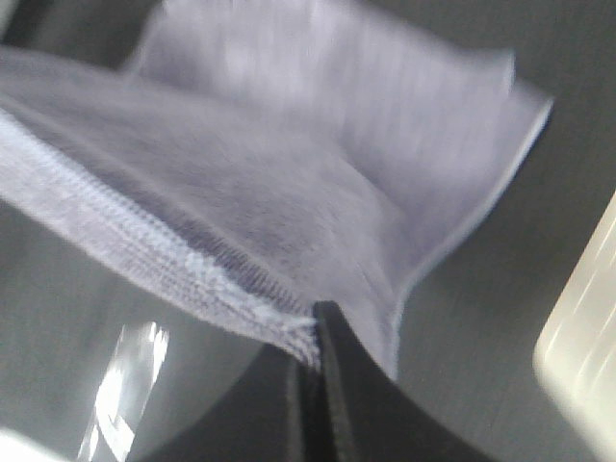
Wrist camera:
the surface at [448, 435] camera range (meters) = 0.067
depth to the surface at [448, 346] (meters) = 0.369
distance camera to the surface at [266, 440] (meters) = 0.064
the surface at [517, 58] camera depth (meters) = 0.361
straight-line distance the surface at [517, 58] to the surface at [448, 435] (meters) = 0.356
